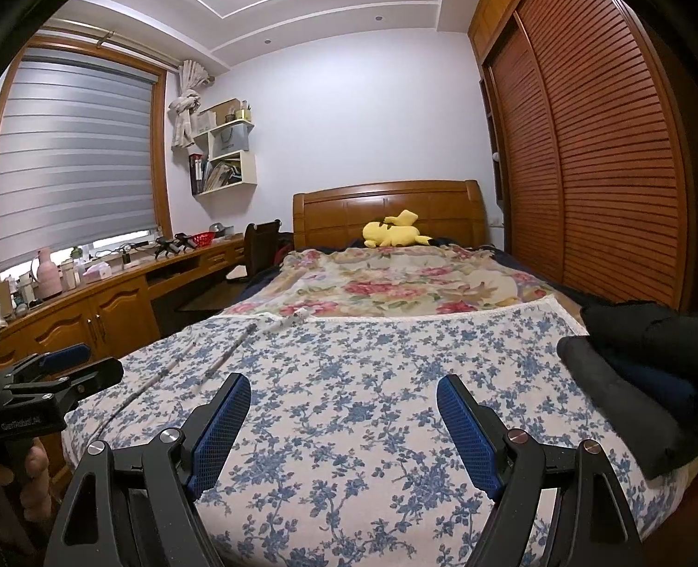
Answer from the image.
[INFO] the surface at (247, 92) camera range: 191.3 centimeters.
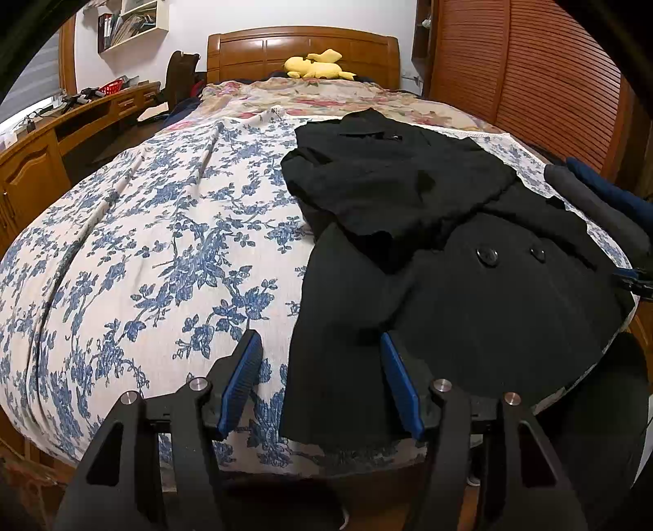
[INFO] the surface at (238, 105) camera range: 73.1 centimeters.
